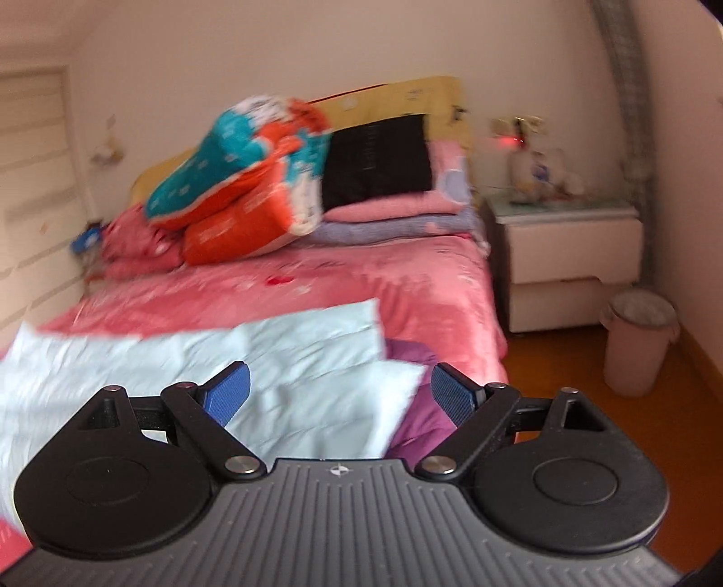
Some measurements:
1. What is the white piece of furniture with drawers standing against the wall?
It is a nightstand beside the bed.
2. How far into the scene is the white nightstand at column 570, row 253, counting from the camera? Tell me briefly.
Approximately 32.7 inches.
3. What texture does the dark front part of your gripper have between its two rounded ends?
Fine parallel ridges
4. What's the depth to the pink bin at column 637, row 343? Answer in a sentence.
The depth is 25.5 inches.
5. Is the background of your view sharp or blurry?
The background is blurry, while your gripper in the foreground looks sharper.
6. Please verify whether the lens is less than 24 inches from point column 277, row 60. Write 1 for yes and 0 for no.
0
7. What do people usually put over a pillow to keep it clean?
A pillowcase
